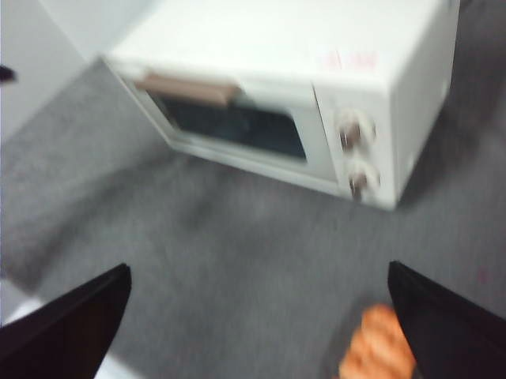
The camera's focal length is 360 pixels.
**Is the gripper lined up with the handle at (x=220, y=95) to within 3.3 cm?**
no

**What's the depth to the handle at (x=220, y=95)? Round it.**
34 cm

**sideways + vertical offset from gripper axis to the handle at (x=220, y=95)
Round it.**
left by 4 cm; up by 3 cm

